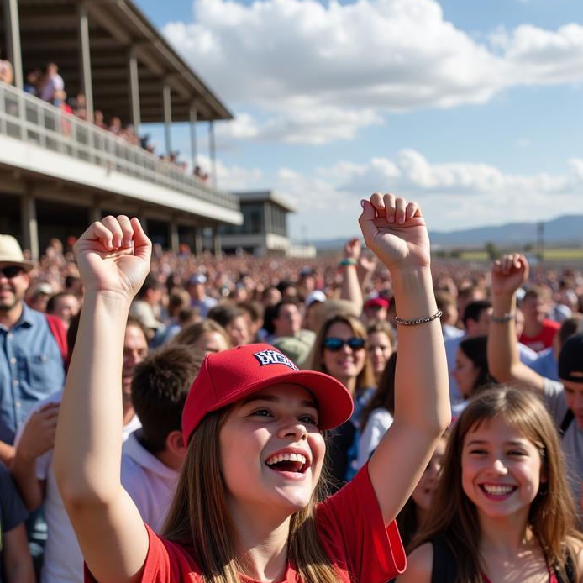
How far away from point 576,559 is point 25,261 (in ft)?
11.7

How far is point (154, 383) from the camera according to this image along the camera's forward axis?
2.74 m

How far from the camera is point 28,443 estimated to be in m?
2.98

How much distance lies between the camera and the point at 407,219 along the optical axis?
1979mm

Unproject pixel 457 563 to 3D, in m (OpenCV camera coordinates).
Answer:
(0.53, 0.87, 2.23)

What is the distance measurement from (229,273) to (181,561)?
22335 mm

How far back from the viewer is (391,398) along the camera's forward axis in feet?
12.7

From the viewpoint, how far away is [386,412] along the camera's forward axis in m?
3.84

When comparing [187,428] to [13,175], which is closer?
[187,428]

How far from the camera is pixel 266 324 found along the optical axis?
7.00 m

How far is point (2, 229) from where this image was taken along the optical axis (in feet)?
109

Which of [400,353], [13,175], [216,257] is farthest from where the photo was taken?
[216,257]

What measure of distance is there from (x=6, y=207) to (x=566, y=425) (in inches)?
1182

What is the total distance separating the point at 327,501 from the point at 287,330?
170 inches

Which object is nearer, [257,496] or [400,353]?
[257,496]

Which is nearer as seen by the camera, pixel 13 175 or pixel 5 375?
pixel 5 375

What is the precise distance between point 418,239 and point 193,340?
7.22 feet

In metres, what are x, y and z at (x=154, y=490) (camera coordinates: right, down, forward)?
(-0.52, 0.76, 2.71)

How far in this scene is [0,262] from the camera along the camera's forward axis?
4.42 meters

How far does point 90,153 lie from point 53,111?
10.7 feet

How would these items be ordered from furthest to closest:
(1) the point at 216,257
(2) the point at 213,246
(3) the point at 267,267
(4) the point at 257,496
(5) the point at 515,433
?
1. (2) the point at 213,246
2. (1) the point at 216,257
3. (3) the point at 267,267
4. (5) the point at 515,433
5. (4) the point at 257,496

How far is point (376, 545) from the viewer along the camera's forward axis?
1.82 meters

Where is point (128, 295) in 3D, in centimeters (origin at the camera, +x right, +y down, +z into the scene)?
(-35, 1, 156)
